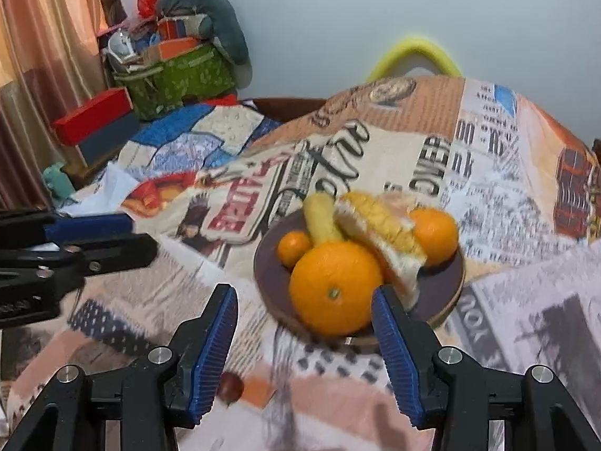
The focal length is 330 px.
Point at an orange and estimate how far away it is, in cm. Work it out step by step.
Pixel: (336, 277)
Endpoints: (319, 333), (349, 241)
Span in pixels = √((349 - 319)² + (333 - 241)²) = 97 px
True span ≈ 6.6 cm
Depth = focal length · true span / span in pixels = 330 · 6.6 / 97 = 22.5 cm
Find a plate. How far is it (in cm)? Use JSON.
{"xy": [441, 284], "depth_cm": 25.3}
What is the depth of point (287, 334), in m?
0.252
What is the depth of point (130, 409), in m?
0.055
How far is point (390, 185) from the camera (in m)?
0.404
